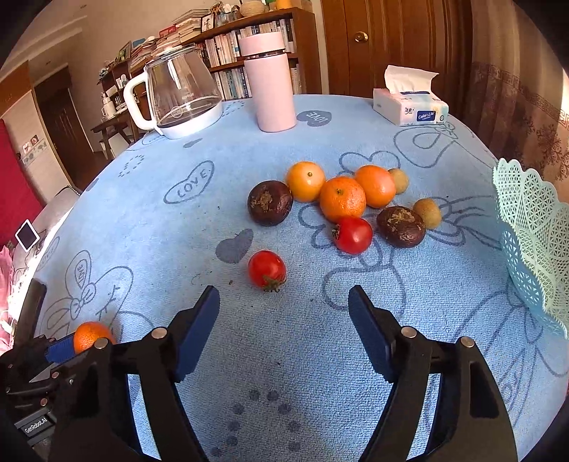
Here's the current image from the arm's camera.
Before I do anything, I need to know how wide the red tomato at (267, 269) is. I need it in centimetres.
2.8 centimetres

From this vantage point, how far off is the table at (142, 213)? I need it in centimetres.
23.3 centimetres

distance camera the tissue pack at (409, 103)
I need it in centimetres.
26.7 centimetres

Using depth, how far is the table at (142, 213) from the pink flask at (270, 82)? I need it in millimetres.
249 millimetres

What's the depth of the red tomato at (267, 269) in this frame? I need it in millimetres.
141 millimetres

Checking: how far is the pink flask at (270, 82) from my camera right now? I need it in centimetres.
25.8 centimetres

